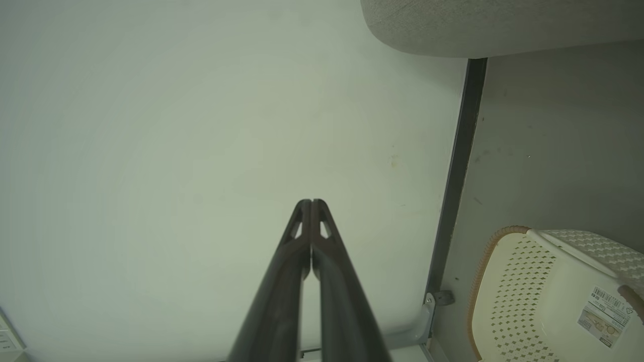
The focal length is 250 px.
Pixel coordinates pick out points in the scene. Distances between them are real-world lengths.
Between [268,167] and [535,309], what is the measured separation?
65.5 centimetres

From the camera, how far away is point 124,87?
18.31 inches

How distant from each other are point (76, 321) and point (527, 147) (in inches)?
49.24

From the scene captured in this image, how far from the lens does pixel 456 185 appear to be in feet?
2.21

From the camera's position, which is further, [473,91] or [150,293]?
[150,293]

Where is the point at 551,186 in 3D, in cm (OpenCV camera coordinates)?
(43.5, -2.7, 44.7)

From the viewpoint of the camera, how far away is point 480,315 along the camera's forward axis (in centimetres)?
48.4

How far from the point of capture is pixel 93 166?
1.677 ft

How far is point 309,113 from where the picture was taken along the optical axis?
542 millimetres

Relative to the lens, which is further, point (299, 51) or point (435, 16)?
point (299, 51)

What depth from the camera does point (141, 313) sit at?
2.282 ft

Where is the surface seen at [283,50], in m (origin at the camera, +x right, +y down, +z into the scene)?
(-0.081, -0.300, 0.481)

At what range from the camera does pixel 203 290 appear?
2.302 feet

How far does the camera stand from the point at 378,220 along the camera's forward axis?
0.69 m

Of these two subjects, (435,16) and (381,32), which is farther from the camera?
(381,32)

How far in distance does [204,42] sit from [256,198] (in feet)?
1.12

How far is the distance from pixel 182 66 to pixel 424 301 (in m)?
0.97
